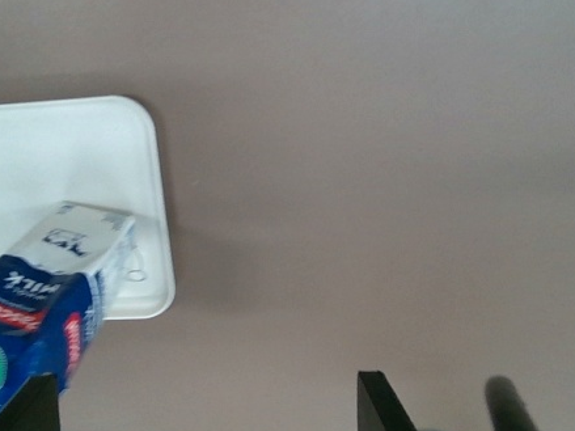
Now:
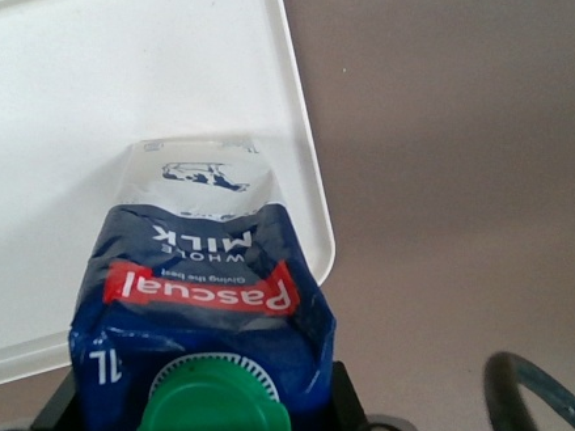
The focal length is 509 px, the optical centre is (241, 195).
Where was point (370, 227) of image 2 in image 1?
[203, 283]
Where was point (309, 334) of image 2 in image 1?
[28, 342]
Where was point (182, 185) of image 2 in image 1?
[50, 247]
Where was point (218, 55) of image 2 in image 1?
[114, 160]
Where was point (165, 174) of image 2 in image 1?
[45, 238]
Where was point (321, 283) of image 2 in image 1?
[163, 312]
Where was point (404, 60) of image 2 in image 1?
[234, 185]
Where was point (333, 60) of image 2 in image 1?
[188, 176]
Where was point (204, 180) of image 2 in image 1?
[65, 246]
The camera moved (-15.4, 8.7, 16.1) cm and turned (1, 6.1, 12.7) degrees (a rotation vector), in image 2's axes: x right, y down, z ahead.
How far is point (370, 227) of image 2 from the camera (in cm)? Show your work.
In image 1: (203, 283)
Lens distortion: small
Corrected for the turn = (203, 283) rotated by (-1, -6.1, -12.7) degrees = (170, 306)
Disparity in x = 170 − 370 = -200 px
Pixels from centre = 170 − 241 = -71 px
Depth = (focal length × move right − pixels from centre × move ahead) ÷ disparity = (509 × (-15.4) − (-71) × 16.1) ÷ (-200) = (-7838.6 − (-1143.1)) ÷ (-200) = -6695.5 ÷ (-200) = 33.5 cm
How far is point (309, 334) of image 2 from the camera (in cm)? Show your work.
In image 1: (28, 342)
Lens distortion: small
Corrected for the turn = (28, 342) rotated by (-1, -6.1, -12.7) degrees = (2, 411)
Disparity in x = 2 − 309 = -307 px
Pixels from centre = 2 − 241 = -239 px
Depth = (focal length × move right − pixels from centre × move ahead) ÷ disparity = (509 × (-15.4) − (-239) × 16.1) ÷ (-307) = (-7838.6 − (-3847.9)) ÷ (-307) = -3990.7 ÷ (-307) = 13.0 cm
